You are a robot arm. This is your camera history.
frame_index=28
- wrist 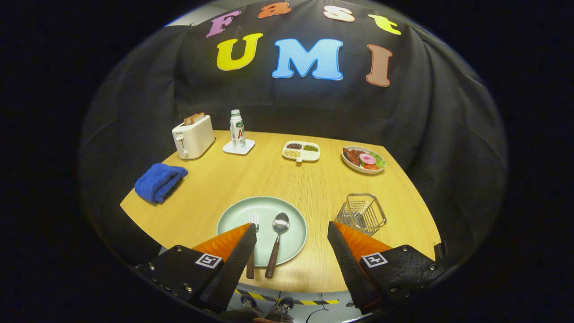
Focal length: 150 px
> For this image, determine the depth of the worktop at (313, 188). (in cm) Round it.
46 cm
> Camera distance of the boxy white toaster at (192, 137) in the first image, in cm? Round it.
52 cm
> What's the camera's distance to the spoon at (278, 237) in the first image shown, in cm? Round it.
30 cm
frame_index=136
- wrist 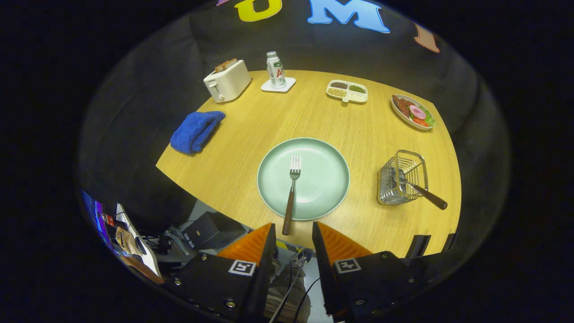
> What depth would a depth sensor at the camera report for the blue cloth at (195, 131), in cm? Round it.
39 cm
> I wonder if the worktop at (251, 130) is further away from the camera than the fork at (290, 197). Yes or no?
yes
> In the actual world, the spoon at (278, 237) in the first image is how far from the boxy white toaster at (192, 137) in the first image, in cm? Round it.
56 cm
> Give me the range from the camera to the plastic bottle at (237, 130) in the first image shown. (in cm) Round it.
58 cm
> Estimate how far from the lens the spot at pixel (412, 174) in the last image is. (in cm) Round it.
28 cm
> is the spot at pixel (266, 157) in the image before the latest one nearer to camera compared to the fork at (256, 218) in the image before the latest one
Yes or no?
no
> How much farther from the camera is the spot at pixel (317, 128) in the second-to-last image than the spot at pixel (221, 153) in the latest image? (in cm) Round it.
37 cm
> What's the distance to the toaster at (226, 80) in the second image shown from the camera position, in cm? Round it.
45 cm
